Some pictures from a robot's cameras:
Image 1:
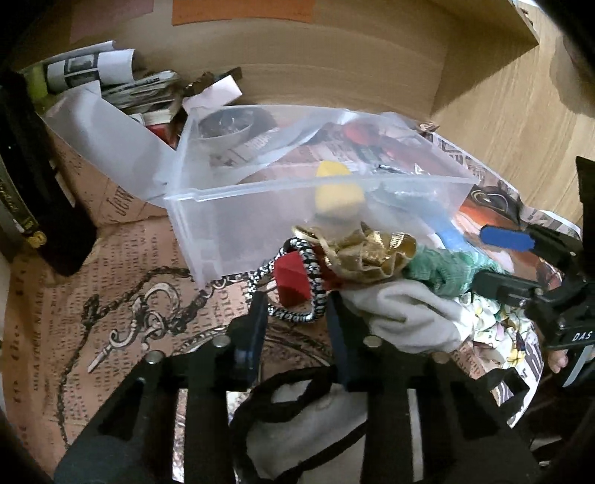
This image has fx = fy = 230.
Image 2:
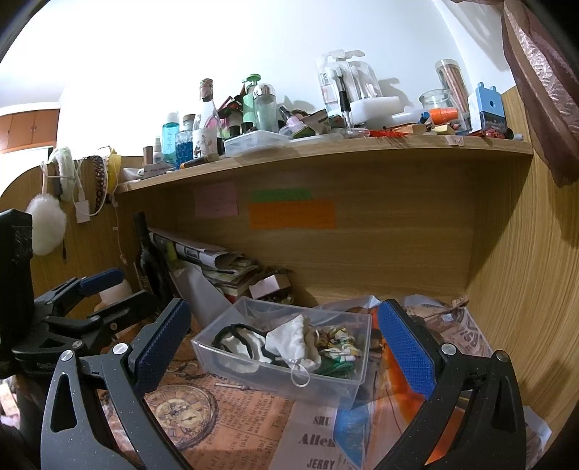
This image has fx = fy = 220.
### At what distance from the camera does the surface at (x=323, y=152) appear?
23.2 cm

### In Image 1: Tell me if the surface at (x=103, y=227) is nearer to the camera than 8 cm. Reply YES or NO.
NO

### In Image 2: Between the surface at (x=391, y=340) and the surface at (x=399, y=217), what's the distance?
38.4 cm

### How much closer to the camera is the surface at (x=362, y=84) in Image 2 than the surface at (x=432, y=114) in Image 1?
6.8 cm

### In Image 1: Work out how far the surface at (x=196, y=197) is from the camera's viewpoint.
9.3 cm

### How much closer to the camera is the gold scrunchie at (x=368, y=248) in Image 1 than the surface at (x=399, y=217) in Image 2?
29.2 cm

